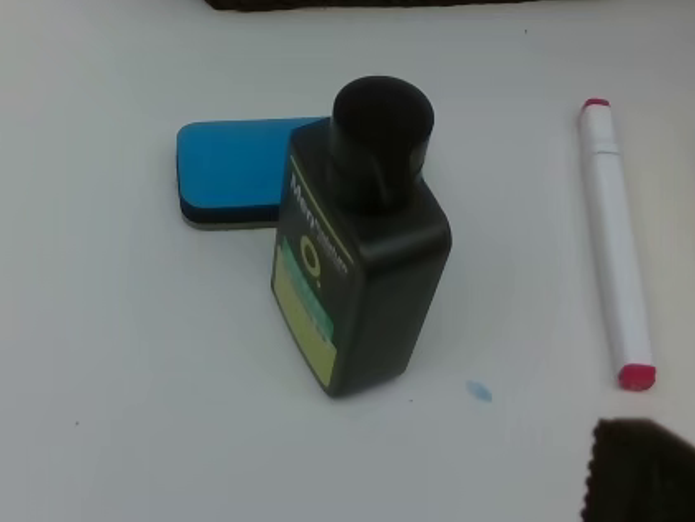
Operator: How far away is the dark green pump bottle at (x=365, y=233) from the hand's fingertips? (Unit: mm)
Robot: Approximately 205 mm.
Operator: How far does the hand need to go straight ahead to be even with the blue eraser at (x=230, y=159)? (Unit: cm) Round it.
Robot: Approx. 32 cm.
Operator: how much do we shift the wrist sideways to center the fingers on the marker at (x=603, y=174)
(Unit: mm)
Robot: Looks like 166 mm right.
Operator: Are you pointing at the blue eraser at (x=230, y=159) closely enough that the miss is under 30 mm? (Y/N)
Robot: N
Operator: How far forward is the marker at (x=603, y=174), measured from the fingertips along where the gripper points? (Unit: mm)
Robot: Something like 328 mm.
